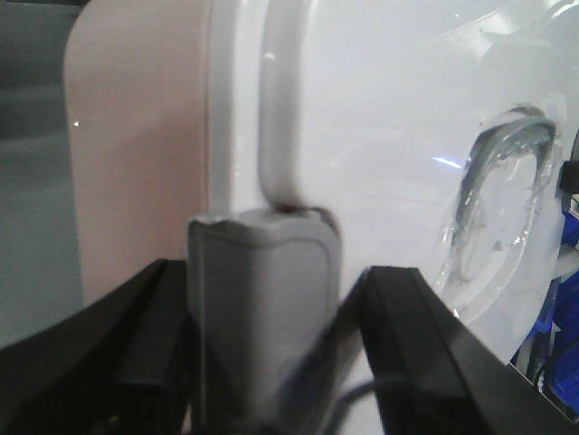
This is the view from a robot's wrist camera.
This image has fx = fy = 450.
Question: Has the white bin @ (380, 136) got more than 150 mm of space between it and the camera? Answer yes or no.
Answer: No.

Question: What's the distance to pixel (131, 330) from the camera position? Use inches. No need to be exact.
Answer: 3 in.

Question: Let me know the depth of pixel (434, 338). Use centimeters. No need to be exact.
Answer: 8 cm.

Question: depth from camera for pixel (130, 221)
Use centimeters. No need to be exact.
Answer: 12 cm.

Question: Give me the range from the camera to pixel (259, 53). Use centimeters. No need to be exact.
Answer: 9 cm.

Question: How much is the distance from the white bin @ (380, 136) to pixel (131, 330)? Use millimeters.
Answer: 72 mm.

